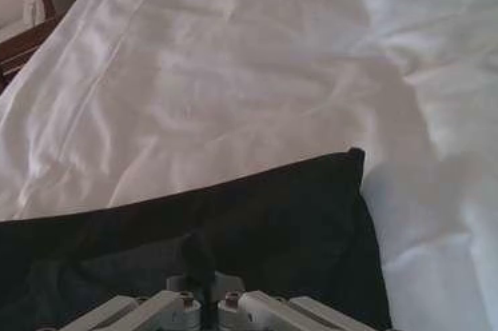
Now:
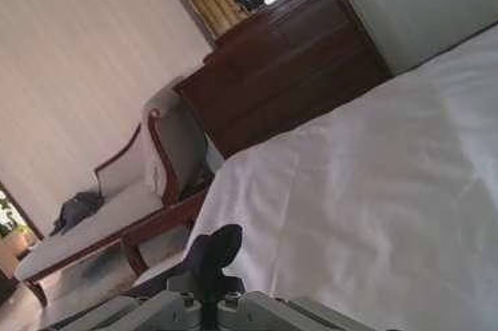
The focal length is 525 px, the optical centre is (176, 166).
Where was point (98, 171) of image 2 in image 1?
out of view
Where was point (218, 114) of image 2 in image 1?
out of view
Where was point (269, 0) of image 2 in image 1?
out of view
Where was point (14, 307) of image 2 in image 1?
out of view
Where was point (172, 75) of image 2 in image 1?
out of view
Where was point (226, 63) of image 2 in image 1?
out of view
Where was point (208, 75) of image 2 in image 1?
out of view
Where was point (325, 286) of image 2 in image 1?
[165, 44]
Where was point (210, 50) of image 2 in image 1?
out of view
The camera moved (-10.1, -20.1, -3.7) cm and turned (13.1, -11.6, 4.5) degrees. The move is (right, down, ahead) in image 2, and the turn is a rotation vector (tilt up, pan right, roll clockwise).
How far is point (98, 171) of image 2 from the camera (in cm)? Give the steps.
In image 1: out of view, so can't triangulate
Estimated depth: about 429.4 cm
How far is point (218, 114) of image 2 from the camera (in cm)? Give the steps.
In image 1: out of view, so can't triangulate
Estimated depth: about 337.9 cm
